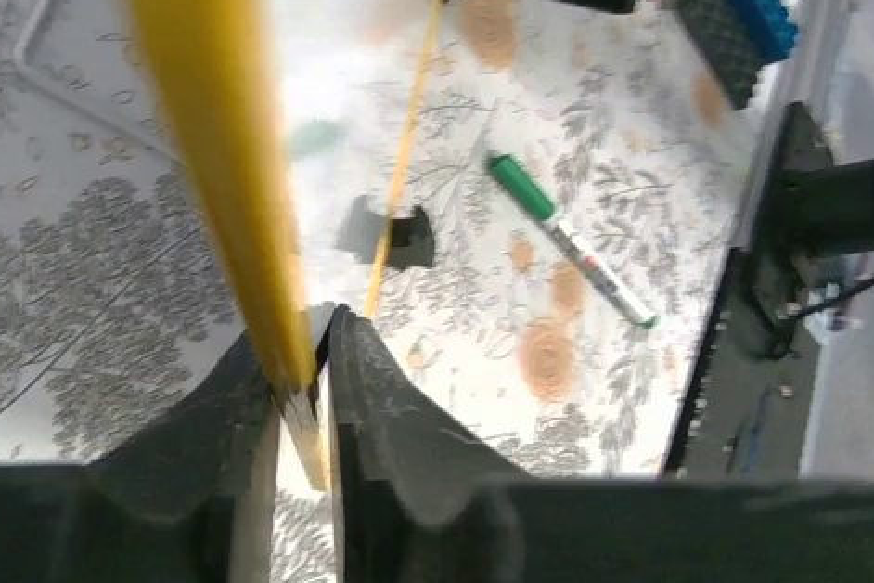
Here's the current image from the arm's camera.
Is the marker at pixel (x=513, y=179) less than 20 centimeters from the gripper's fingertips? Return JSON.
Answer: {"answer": false}
